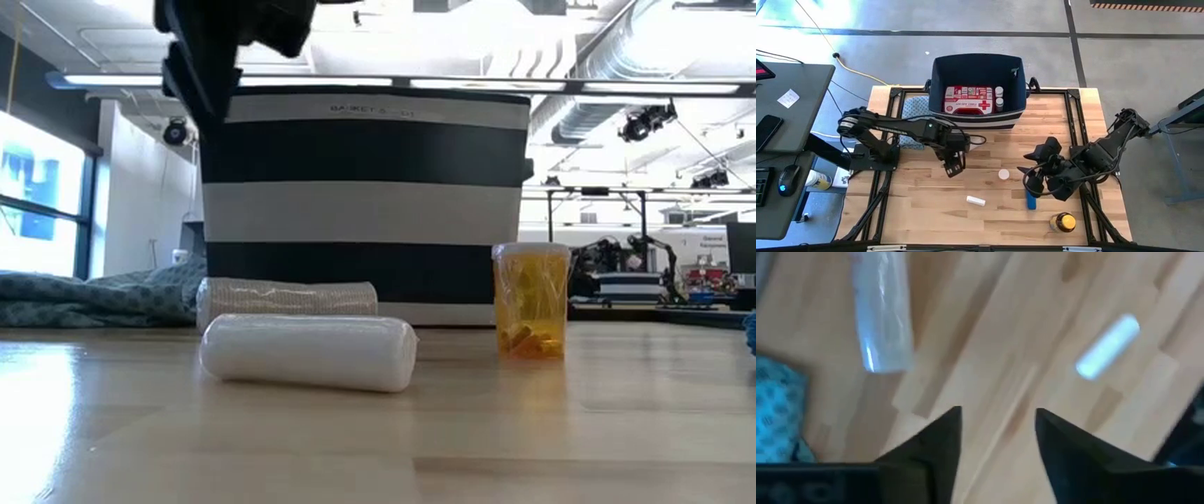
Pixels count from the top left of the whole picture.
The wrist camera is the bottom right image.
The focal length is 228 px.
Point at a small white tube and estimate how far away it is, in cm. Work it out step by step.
Location: (1109, 346)
Edges: (1081, 375), (1135, 318)
Apparent span = sqrt((1135 - 1081)^2 + (375 - 318)^2) = 79 px
True span: about 9.1 cm
Depth = focal length * true span / apparent span = 228 * 9.1 / 79 = 26.3 cm
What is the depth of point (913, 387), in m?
0.251
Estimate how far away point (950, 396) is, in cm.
26.1
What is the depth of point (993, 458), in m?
0.290
